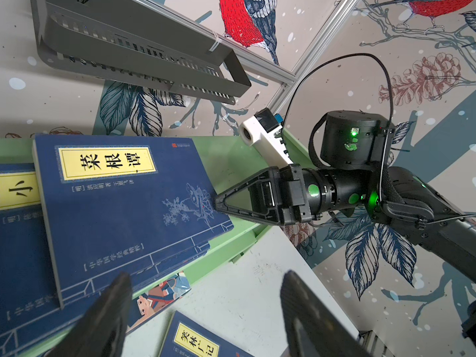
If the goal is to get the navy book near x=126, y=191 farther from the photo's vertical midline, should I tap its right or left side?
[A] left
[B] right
B

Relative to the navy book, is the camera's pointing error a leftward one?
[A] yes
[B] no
B

